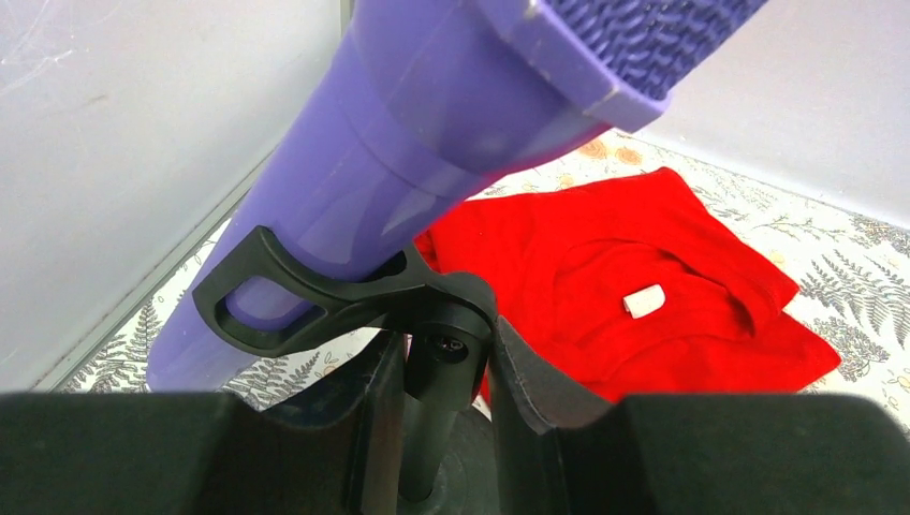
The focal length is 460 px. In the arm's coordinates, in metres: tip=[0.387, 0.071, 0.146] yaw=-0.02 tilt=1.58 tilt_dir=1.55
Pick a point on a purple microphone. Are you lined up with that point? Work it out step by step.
Purple microphone: pixel (429, 141)
Going straight down, the gripper lands at: (412, 455)
Gap right in the image ≈ -0.016 m, ignoring height (the point only appears right of the landing spot because of the viewpoint)
Gap up in the image ≈ -0.018 m, ignoring height (the point only appears above the landing spot because of the viewpoint)
Image right, in the arm's axes = (cos(yaw), sin(yaw)) = (cos(-0.02), sin(-0.02)) = (1.000, -0.020)
Image up, in the arm's axes = (-sin(yaw), cos(yaw)) = (0.020, 1.000)
Move = gap right * image right + gap up * image up = -0.016 * (1.000, -0.020) + (-0.018) * (0.020, 1.000) = (-0.016, -0.018) m
New position = tip + move = (0.387, 0.071) + (-0.016, -0.018) = (0.371, 0.053) m
Distance to move = sqrt((-0.016)^2 + (-0.018)^2) = 0.024 m
Lined up (within 0.02 m)? 0.024 >= 0.02, so no
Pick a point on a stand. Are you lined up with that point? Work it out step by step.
Stand: pixel (309, 283)
Going straight down, the gripper lands at: (412, 455)
Gap right in the image ≈ -0.037 m
Gap up in the image ≈ -0.021 m, ignoring height (the point only appears above the landing spot because of the viewpoint)
Image right, in the arm's axes = (cos(yaw), sin(yaw)) = (cos(-0.02), sin(-0.02)) = (1.000, -0.020)
Image up, in the arm's axes = (-sin(yaw), cos(yaw)) = (0.020, 1.000)
Move = gap right * image right + gap up * image up = -0.037 * (1.000, -0.020) + (-0.021) * (0.020, 1.000) = (-0.037, -0.020) m
New position = tip + move = (0.387, 0.071) + (-0.037, -0.020) = (0.350, 0.051) m
Distance to move = sqrt((-0.037)^2 + (-0.020)^2) = 0.042 m
Lined up (within 0.02 m)? 0.042 >= 0.02, so no
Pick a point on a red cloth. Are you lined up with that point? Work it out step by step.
Red cloth: pixel (643, 247)
Going straight down, the gripper lands at: (412, 455)
Gap right in the image ≈ 0.161 m
Gap up in the image ≈ 0.151 m
Image right, in the arm's axes = (cos(yaw), sin(yaw)) = (cos(-0.02), sin(-0.02)) = (1.000, -0.020)
Image up, in the arm's axes = (-sin(yaw), cos(yaw)) = (0.020, 1.000)
Move = gap right * image right + gap up * image up = 0.161 * (1.000, -0.020) + 0.151 * (0.020, 1.000) = (0.164, 0.148) m
New position = tip + move = (0.387, 0.071) + (0.164, 0.148) = (0.551, 0.219) m
Distance to move = sqrt(0.164^2 + 0.148^2) = 0.221 m
Lined up (within 0.02 m)? 0.221 >= 0.02, so no
